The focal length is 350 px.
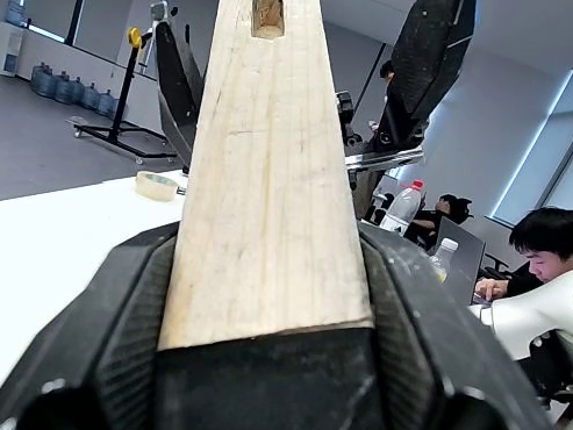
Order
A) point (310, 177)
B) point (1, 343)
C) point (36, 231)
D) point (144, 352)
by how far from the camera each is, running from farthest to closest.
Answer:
point (36, 231) → point (1, 343) → point (310, 177) → point (144, 352)

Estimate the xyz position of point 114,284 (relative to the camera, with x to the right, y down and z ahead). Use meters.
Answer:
(-0.031, 0.012, 0.063)

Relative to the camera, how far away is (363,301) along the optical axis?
7.1 centimetres

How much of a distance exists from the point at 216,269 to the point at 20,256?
596 mm

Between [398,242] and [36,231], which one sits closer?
[398,242]

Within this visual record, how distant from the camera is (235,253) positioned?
0.249ft

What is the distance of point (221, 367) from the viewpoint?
0.215 ft

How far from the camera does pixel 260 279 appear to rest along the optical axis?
73 millimetres

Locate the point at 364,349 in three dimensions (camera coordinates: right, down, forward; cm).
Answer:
(1.5, 2.6, 6.7)

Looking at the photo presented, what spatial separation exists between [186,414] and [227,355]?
0.01 metres

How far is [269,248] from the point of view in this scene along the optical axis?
0.08 m

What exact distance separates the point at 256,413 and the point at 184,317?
0.02 metres

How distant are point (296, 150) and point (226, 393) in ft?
0.19

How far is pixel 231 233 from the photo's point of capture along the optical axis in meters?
0.08

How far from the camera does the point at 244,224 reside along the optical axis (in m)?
0.08

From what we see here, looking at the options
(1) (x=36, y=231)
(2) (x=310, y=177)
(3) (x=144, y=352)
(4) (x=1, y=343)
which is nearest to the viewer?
(3) (x=144, y=352)

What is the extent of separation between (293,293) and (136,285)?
1.17 inches

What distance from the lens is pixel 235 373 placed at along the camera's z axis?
6.5cm

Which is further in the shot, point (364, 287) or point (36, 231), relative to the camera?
point (36, 231)

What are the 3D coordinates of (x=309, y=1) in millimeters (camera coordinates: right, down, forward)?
(8, -73, 120)

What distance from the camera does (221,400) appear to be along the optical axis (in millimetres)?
63

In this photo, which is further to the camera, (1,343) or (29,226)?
(29,226)

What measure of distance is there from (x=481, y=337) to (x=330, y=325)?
0.03m
